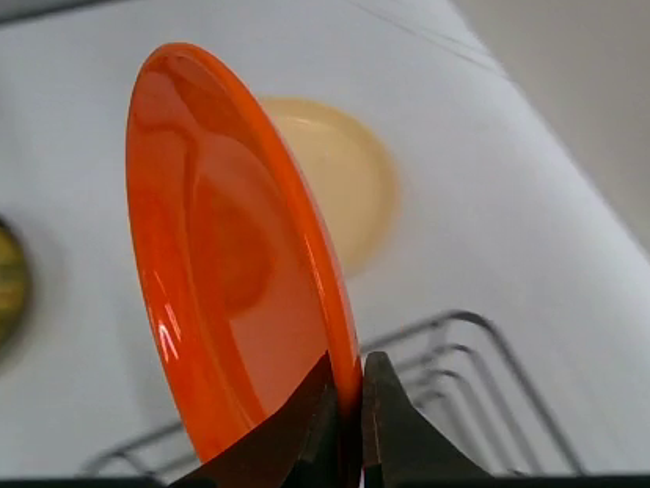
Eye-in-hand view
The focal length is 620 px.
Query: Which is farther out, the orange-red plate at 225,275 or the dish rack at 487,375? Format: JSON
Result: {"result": "dish rack"}
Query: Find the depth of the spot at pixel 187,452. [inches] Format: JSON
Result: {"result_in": 17.0}
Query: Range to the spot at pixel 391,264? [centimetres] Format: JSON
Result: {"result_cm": 51.9}
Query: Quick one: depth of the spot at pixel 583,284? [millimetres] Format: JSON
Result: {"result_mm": 512}
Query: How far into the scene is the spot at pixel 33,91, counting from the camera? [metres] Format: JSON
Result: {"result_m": 0.608}
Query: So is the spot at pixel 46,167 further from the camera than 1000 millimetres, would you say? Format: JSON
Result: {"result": false}
